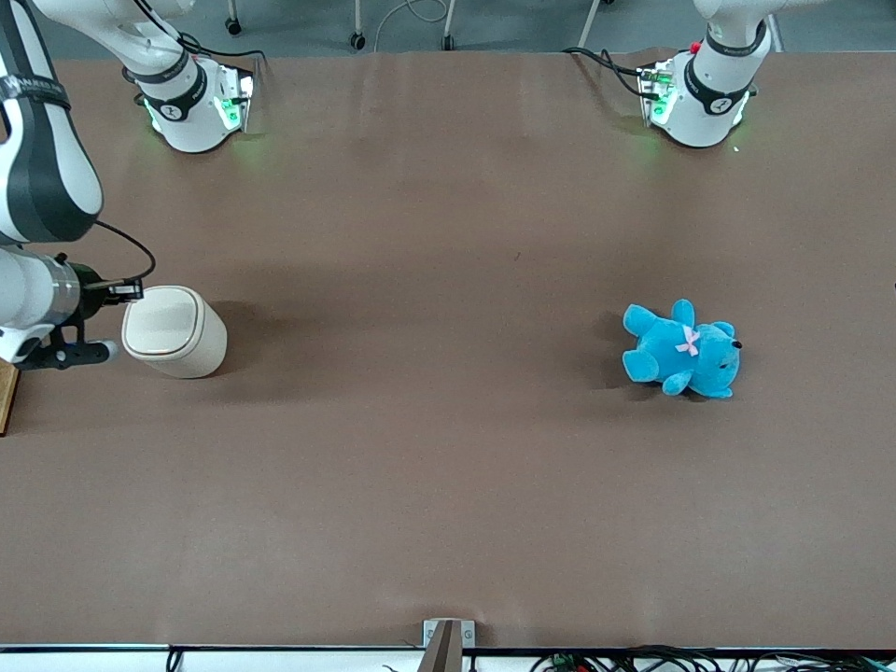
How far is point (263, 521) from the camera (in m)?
1.031
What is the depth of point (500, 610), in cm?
96.4
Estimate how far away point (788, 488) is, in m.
1.033
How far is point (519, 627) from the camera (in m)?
0.961
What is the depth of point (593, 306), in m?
1.155
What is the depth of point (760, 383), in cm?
109.6
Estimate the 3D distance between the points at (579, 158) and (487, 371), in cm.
50.5
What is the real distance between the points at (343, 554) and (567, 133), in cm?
93.8
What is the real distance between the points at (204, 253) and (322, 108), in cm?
40.7
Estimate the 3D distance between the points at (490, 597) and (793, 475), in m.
0.552
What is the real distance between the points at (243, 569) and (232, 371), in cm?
34.5
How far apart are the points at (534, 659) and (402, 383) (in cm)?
49.3
